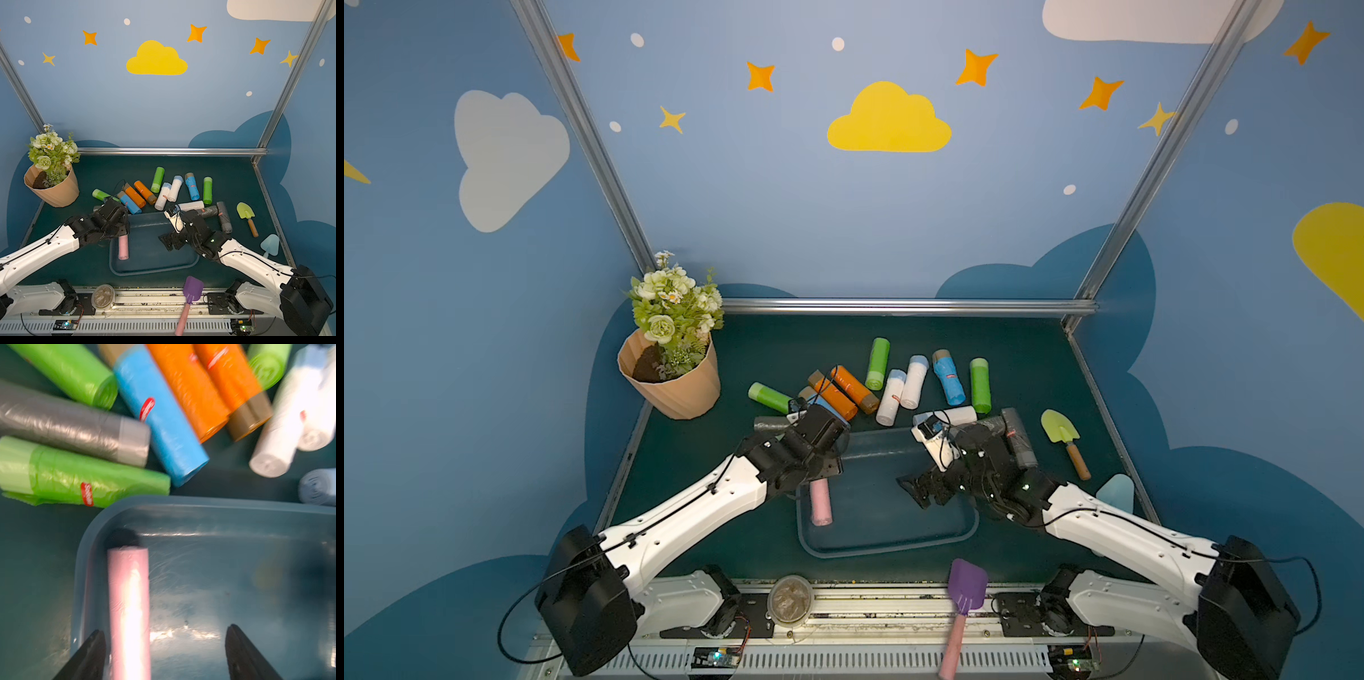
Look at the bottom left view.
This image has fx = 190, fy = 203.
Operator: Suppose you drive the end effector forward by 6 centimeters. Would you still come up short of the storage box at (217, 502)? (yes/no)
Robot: Yes.
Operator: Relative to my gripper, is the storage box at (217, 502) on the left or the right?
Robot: right
